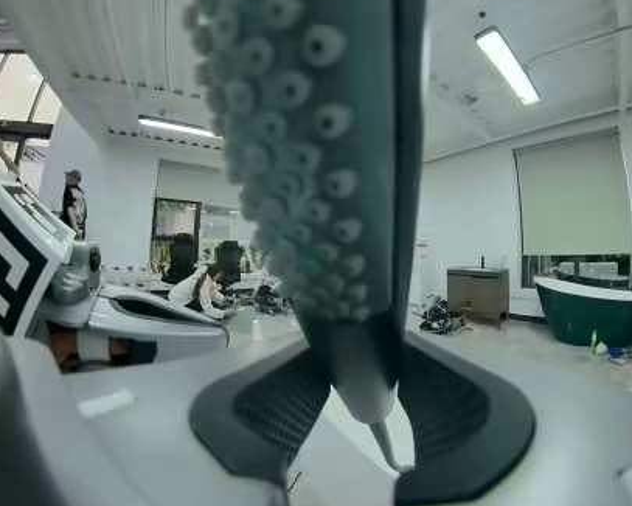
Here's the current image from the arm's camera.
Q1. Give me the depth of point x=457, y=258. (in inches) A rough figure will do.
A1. It's 131 in away.

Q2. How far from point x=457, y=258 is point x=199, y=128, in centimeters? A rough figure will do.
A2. Looks like 423 cm.

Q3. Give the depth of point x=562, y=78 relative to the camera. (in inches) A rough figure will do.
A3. Roughly 45 in from the viewpoint.

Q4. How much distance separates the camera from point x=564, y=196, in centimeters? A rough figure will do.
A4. About 190 cm.

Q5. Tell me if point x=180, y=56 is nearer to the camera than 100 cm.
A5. nope

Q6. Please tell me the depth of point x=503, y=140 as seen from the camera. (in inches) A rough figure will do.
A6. Somewhere near 97 in.

